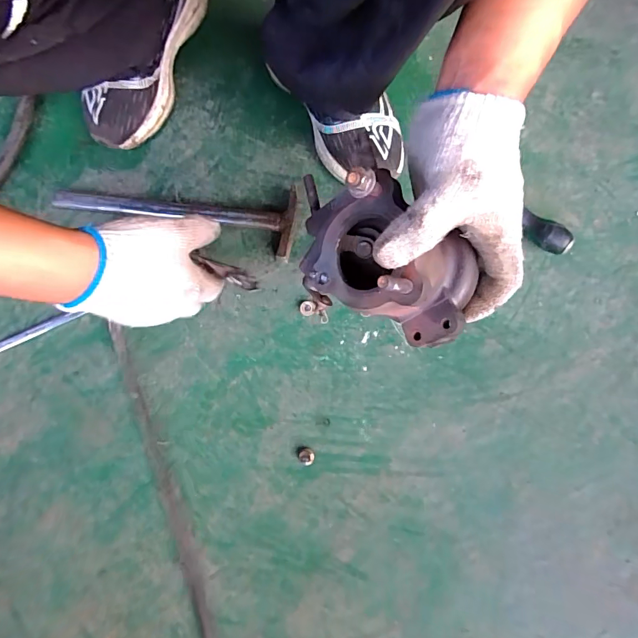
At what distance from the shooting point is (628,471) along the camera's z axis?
0.44m

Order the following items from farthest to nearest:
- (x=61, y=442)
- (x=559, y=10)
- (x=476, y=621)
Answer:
(x=61, y=442) → (x=476, y=621) → (x=559, y=10)

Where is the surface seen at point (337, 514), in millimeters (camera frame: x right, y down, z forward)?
(21, 208, 452)

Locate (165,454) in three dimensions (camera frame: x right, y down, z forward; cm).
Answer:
(-16.7, 14.7, 47.0)

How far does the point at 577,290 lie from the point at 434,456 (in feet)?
0.88

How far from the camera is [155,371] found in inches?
19.42

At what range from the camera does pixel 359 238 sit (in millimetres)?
324

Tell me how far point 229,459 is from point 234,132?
423 mm

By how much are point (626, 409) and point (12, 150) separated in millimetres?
830

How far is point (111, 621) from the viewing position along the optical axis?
0.45 m

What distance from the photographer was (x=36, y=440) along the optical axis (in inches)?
19.11

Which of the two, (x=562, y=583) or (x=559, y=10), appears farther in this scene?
(x=562, y=583)

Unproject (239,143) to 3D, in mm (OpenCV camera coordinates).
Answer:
(-107, -241, 555)

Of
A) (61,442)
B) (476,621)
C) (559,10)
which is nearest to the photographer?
(559,10)

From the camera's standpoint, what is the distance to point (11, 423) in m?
0.49

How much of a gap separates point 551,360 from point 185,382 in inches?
16.96

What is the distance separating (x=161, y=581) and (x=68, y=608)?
0.10 meters

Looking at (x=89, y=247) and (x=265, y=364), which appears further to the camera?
(x=265, y=364)

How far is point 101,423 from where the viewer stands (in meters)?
0.48

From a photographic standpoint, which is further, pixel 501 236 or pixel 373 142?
pixel 373 142

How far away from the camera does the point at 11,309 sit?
20.65 inches

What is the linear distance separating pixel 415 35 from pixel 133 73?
0.43m

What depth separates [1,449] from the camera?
485 mm
